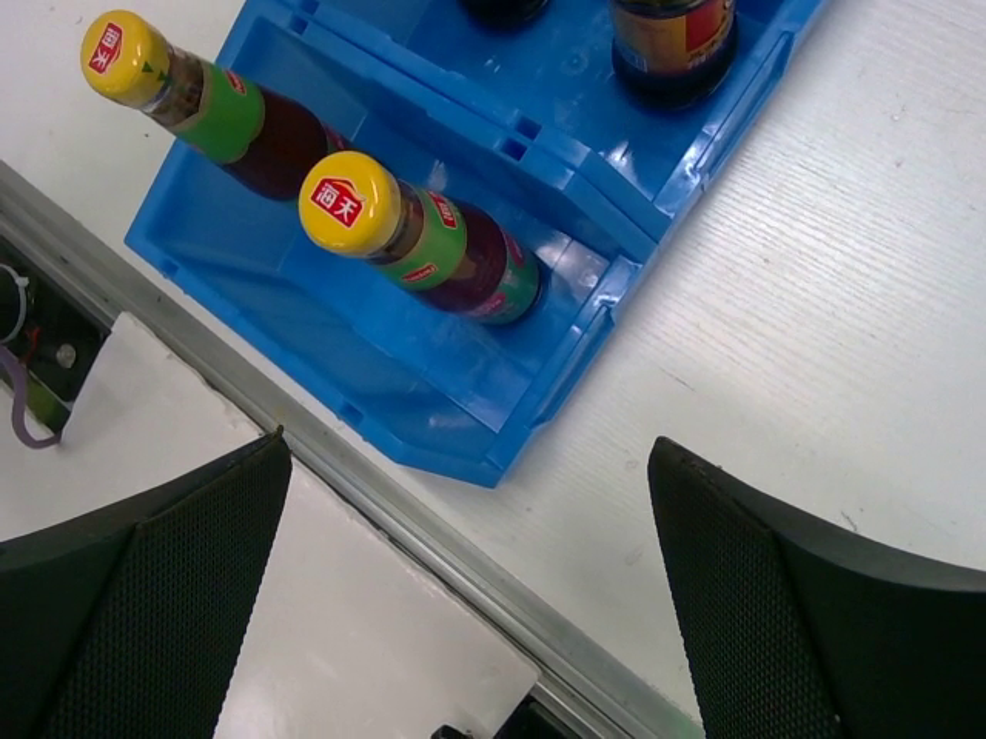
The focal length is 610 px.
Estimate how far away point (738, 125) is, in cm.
30.4
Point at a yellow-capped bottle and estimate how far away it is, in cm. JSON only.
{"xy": [254, 131], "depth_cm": 27.9}
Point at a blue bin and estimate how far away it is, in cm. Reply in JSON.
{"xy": [450, 393], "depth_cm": 38.7}
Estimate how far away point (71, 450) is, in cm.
48.5
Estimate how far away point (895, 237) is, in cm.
31.3
